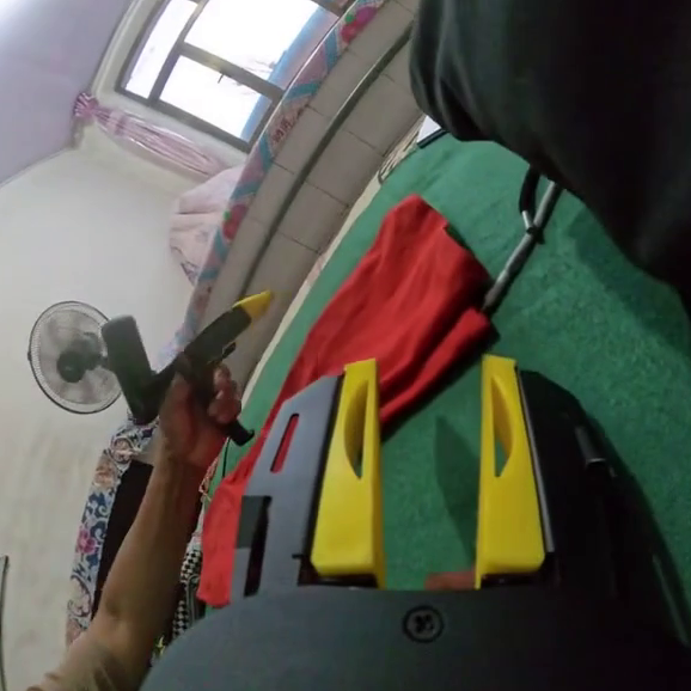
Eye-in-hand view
Pixel (x=612, y=315) appears at a camera distance of 123 millimetres.
Of pixel (x=165, y=176) and pixel (x=686, y=508), the camera is farther from pixel (x=165, y=176).
The picture puts pixel (x=650, y=457) at a depth of 85 millimetres.
Pixel (x=422, y=447) lies at roughly 210 millimetres from the camera.
In camera coordinates, pixel (x=494, y=311) has a depth of 201 millimetres.
Looking through the camera, pixel (x=560, y=352) is about 145 millimetres away.
The vector from pixel (x=650, y=457) to pixel (x=560, y=352) has a length of 72 millimetres.
